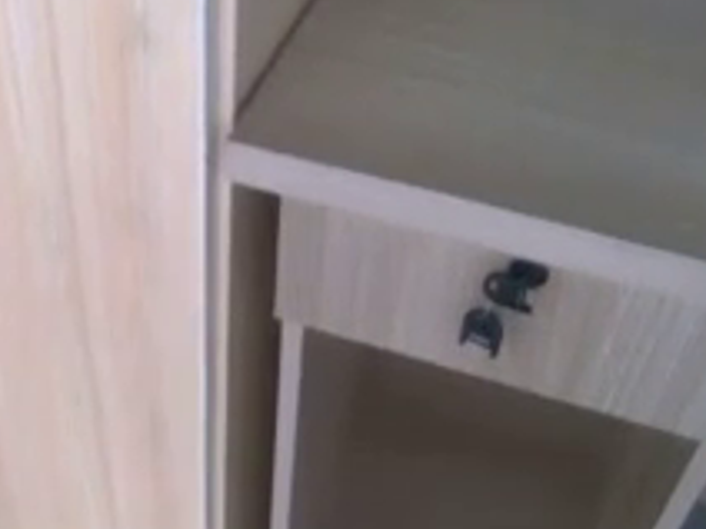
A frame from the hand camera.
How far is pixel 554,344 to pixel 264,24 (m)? 0.241 meters
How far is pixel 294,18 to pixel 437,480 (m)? 0.565 meters
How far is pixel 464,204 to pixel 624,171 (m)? 0.092 meters
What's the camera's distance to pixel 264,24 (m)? 0.624 meters
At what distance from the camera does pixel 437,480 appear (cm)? 109.5 centimeters
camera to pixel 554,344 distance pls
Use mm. 642 millimeters
